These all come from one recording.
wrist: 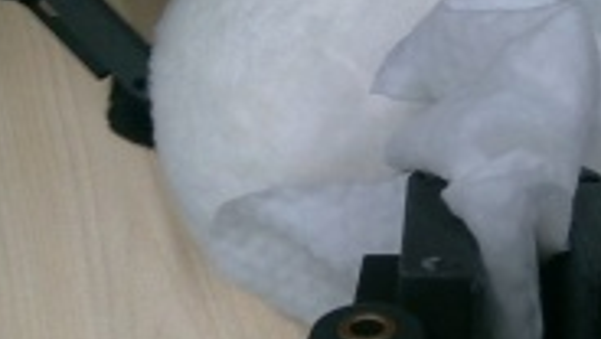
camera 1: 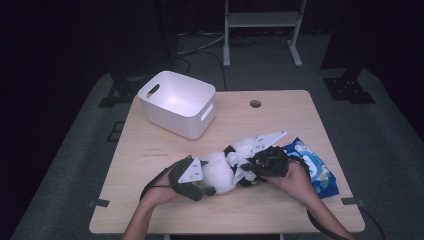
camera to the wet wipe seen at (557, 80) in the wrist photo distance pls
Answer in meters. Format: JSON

{"estimate_m": 0.087}

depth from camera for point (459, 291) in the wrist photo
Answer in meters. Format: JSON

{"estimate_m": 0.073}

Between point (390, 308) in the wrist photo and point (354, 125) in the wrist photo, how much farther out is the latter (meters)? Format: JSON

{"estimate_m": 0.060}

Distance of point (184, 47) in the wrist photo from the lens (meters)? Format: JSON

{"estimate_m": 0.171}

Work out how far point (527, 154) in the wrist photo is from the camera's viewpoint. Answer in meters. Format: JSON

{"estimate_m": 0.084}

